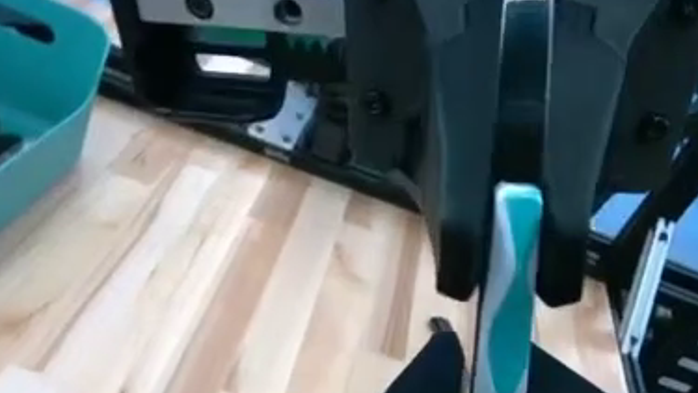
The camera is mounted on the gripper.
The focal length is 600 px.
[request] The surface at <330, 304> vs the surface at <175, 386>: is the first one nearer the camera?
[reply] Nope
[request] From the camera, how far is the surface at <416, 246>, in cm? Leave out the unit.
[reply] 62.9
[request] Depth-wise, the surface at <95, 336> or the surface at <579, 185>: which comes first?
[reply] surface at <579, 185>
